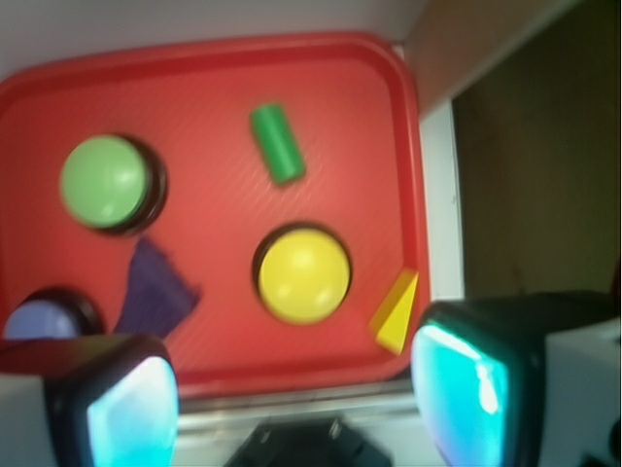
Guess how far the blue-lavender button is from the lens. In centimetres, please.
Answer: About 25.3 cm.
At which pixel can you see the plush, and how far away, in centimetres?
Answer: I can't spot any plush.
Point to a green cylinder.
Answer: column 277, row 143
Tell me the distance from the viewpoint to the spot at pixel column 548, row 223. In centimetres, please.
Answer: About 23.4 cm.
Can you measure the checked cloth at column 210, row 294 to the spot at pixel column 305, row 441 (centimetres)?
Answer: I'd need a view that shows the checked cloth, and this one doesn't.
